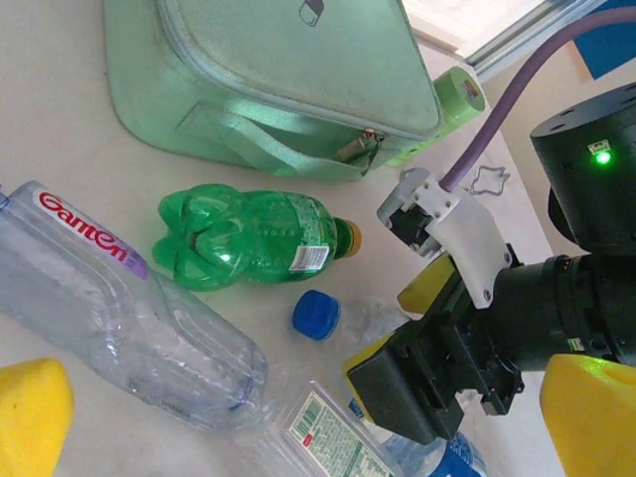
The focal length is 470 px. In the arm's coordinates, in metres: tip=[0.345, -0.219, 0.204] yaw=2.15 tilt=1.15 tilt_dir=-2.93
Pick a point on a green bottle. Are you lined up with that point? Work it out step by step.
Green bottle: pixel (231, 236)
Spot straight below the gripper: (56, 456)
Offset right in the image ≈ 0.049 m
Offset up in the image ≈ 0.106 m
Image right, in the arm's axes = (cos(yaw), sin(yaw)) = (cos(2.15), sin(2.15)) = (-0.547, 0.837)
Image up, in the arm's axes = (-sin(yaw), cos(yaw)) = (-0.837, -0.547)
Move = offset right × image right + offset up × image up = 0.049 × (-0.547, 0.837) + 0.106 × (-0.837, -0.547) = (-0.116, -0.017) m
New position = tip + move = (0.345, -0.219) + (-0.116, -0.017) = (0.229, -0.236) m
Distance to move = √((-0.116)² + (-0.017)²) = 0.117 m
Lined up (within 0.02 m)? 0.117 ≥ 0.02, so no
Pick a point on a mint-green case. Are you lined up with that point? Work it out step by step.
Mint-green case: pixel (263, 51)
Spot straight below the gripper: (56, 456)
Offset right in the image ≈ 0.042 m
Offset up in the image ≈ 0.219 m
Image right, in the arm's axes = (cos(yaw), sin(yaw)) = (cos(2.15), sin(2.15)) = (-0.547, 0.837)
Image up, in the arm's axes = (-sin(yaw), cos(yaw)) = (-0.837, -0.547)
Move = offset right × image right + offset up × image up = 0.042 × (-0.547, 0.837) + 0.219 × (-0.837, -0.547) = (-0.206, -0.085) m
New position = tip + move = (0.345, -0.219) + (-0.206, -0.085) = (0.139, -0.304) m
Distance to move = √((-0.206)² + (-0.085)²) = 0.223 m
Lined up (within 0.02 m)? 0.223 ≥ 0.02, so no
